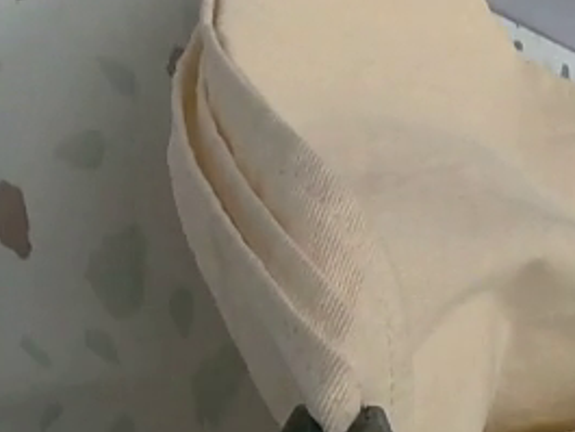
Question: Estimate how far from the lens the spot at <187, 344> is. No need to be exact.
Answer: 27 cm.

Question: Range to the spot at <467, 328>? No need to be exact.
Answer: 21 cm.

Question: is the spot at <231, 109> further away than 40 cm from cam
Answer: No.

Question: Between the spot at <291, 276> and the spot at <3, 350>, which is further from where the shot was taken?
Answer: The spot at <3, 350>.

